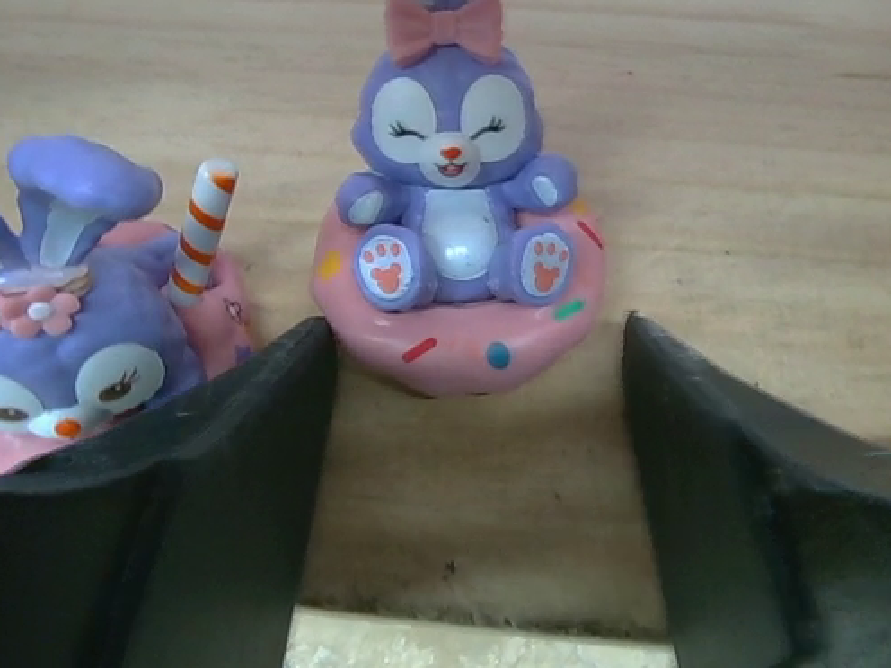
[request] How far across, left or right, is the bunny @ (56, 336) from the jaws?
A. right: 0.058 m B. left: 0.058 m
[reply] B
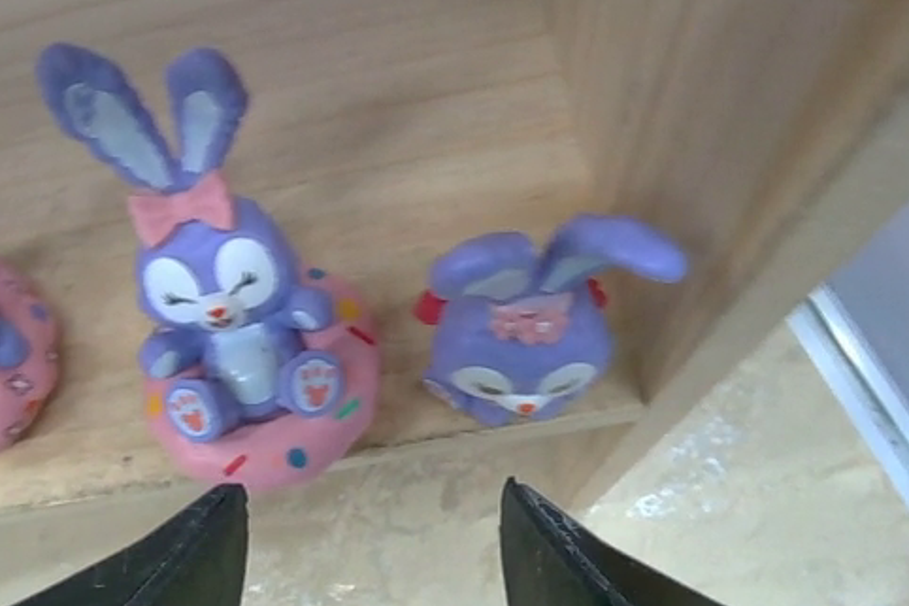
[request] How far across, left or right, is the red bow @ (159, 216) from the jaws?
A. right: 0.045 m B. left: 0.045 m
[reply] B
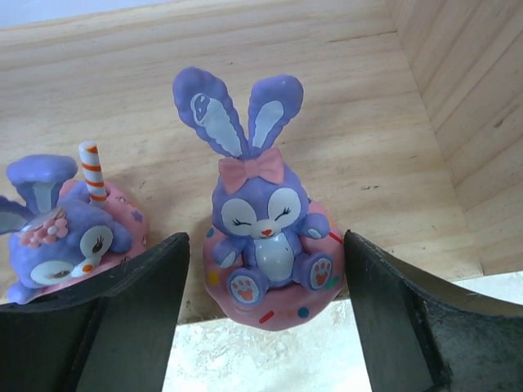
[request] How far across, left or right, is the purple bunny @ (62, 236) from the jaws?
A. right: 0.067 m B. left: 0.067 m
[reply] B
